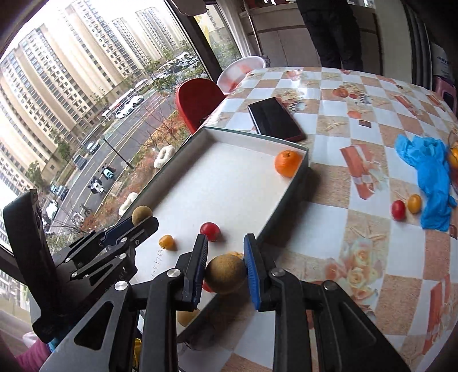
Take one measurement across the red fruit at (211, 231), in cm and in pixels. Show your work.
Real span ~ 2.3 cm
Edge pixels: (202, 224), (217, 237)
Span in pixels = sqrt((217 - 202)**2 + (237 - 224)**2) = 20 px
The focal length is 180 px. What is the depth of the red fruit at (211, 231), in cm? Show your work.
Distance = focal length * real span / span in pixels = 180 * 2.3 / 20 = 20.7 cm
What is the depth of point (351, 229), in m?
0.16
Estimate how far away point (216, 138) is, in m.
0.33
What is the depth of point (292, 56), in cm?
106.6
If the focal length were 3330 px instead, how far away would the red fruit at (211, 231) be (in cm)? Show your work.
Distance = focal length * real span / span in pixels = 3330 * 2.3 / 20 = 382.9 cm
